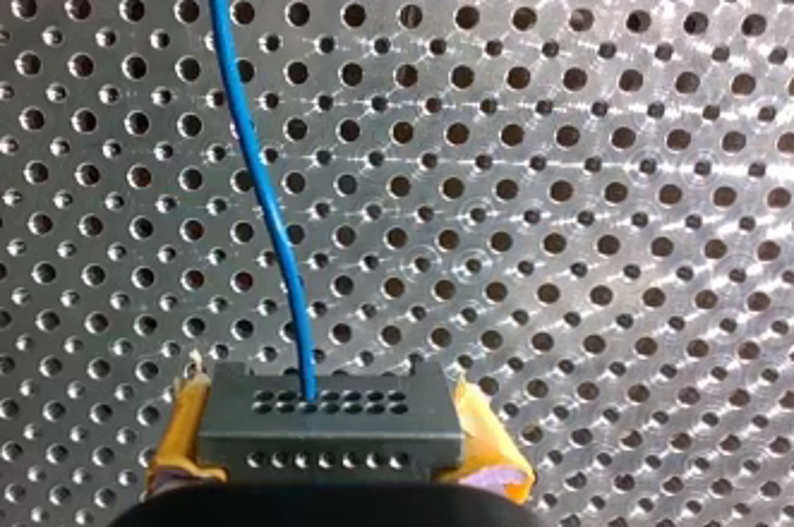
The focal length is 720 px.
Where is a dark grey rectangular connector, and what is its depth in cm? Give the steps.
Pixel: (377, 429)
Endpoints: (202, 422), (459, 422)
Size in the image = 459 − 202 = 257 px
Physical size ≈ 4.0 cm
Distance from the camera = focal length × physical size ÷ size in the image = 720 × 4.0 ÷ 257 = 11.2 cm
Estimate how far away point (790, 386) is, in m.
0.29
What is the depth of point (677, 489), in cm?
30.4
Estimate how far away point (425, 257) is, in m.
0.28
